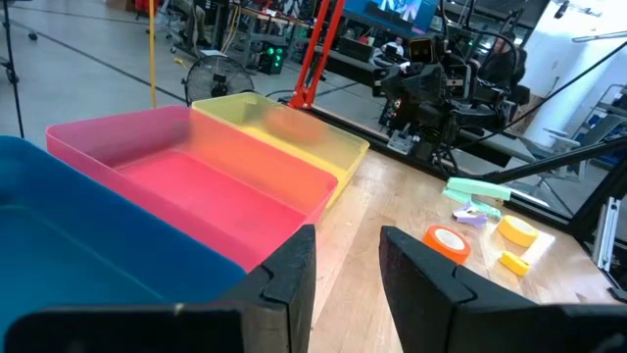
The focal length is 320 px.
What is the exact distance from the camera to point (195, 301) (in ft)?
0.81

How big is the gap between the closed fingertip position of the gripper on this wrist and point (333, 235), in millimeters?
305

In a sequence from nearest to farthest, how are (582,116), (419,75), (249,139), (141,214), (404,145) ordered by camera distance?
(141,214)
(249,139)
(419,75)
(404,145)
(582,116)

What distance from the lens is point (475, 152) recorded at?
3.316ft

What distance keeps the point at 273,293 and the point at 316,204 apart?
1.168ft

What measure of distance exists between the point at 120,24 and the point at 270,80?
8.787ft

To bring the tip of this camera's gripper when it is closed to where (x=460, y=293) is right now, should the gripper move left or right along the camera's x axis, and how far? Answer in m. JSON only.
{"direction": "right", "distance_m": 0.018}

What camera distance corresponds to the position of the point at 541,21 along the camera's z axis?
386.7cm

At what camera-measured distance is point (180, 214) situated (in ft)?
0.84

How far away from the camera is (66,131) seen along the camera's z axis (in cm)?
31.1

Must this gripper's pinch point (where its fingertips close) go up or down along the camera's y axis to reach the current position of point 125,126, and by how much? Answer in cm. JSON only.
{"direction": "up", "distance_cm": 8.4}

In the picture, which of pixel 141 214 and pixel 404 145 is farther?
pixel 404 145

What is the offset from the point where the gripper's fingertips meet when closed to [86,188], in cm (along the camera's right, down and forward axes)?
(-19.7, -1.2, 14.7)

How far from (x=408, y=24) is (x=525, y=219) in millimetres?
830

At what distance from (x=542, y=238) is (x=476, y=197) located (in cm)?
13.8

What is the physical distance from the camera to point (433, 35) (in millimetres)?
571

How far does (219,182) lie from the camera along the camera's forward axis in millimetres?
431

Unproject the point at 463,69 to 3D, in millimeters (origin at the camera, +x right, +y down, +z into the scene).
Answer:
(255, -191, 543)

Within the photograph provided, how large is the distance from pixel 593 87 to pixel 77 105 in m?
5.43

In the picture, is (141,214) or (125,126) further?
(125,126)

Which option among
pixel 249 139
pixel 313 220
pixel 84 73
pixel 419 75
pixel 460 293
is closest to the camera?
pixel 460 293

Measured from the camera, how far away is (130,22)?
4947 mm

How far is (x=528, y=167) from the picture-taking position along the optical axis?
2.182 ft

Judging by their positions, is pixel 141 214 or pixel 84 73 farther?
pixel 84 73

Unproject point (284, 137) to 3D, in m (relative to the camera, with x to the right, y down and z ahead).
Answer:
(-0.060, -0.081, 0.609)

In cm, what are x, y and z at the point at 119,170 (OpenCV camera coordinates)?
(-23.9, -1.2, 38.2)

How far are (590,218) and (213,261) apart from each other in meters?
0.77
